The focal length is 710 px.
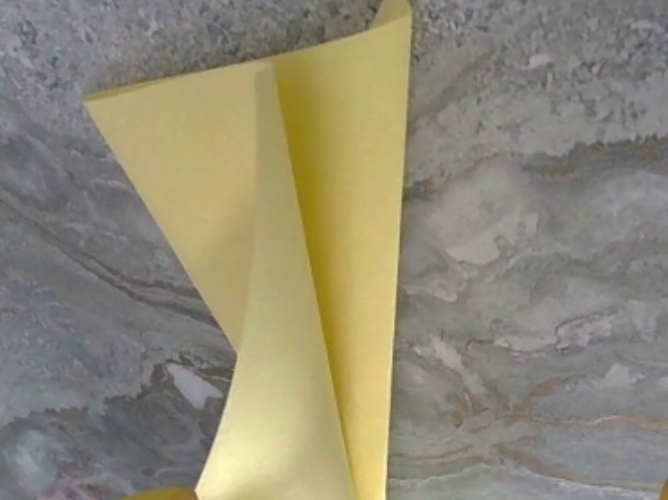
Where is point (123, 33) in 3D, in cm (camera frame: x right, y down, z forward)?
(-4.0, -4.2, 14.2)

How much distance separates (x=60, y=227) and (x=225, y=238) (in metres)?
0.070

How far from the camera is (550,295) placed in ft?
0.386

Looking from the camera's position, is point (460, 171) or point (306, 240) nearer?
point (460, 171)

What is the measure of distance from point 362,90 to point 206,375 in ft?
0.406

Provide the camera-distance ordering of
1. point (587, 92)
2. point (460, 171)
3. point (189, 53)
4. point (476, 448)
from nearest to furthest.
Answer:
point (587, 92) → point (460, 171) → point (189, 53) → point (476, 448)

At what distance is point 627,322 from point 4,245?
199mm

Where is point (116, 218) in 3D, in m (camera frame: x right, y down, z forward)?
(-0.055, -0.008, 0.187)

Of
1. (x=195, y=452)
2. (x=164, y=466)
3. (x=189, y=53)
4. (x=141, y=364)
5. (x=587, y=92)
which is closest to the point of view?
(x=587, y=92)

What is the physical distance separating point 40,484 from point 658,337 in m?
0.394

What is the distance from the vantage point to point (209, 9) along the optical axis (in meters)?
0.125

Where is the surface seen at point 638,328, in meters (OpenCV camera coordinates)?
(0.050, 0.013, 0.111)

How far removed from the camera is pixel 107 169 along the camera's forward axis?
17.6 centimetres

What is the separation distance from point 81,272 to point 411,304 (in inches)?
4.64

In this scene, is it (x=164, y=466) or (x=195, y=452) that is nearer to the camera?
(x=195, y=452)

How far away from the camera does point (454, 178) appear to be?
0.115 m

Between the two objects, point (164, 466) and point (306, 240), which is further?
point (164, 466)

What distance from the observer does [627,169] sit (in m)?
0.096

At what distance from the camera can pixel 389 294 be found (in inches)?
5.50

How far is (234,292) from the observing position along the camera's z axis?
173 millimetres

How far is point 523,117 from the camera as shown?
10.1cm

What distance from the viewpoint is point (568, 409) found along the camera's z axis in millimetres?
132

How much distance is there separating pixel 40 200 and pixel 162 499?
0.138 meters
